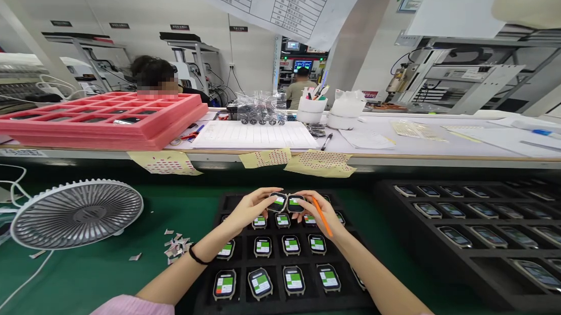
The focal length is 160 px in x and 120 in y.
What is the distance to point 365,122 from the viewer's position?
2.079 feet

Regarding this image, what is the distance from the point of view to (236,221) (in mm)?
278

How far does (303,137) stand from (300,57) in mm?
2669

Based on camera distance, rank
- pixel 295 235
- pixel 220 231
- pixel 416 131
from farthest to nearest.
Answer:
pixel 416 131 → pixel 295 235 → pixel 220 231

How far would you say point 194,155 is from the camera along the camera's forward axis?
0.372 meters

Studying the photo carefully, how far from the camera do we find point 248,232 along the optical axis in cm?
39.3

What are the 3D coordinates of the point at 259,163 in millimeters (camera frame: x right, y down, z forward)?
(-54, 19, 405)

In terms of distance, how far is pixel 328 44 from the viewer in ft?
0.736

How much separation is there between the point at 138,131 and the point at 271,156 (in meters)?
0.283

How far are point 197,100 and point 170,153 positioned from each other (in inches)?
12.14

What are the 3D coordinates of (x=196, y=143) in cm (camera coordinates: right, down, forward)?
(-20.2, -4.3, 37.2)

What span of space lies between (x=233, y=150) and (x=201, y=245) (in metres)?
0.245

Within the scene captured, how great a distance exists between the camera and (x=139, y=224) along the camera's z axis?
1.351 feet

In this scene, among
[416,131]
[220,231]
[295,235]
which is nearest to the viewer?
[220,231]

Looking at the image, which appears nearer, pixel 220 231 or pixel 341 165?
pixel 220 231

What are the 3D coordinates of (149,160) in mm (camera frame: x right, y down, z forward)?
(-329, 11, 377)

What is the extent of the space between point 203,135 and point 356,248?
0.456 meters

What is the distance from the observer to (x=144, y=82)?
2.472 feet

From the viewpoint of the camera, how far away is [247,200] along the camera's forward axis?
0.309 m

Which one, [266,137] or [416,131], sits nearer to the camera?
[266,137]

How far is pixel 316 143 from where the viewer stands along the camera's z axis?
1.387 feet

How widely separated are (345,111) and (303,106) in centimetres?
13.2

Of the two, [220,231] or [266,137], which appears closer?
[220,231]
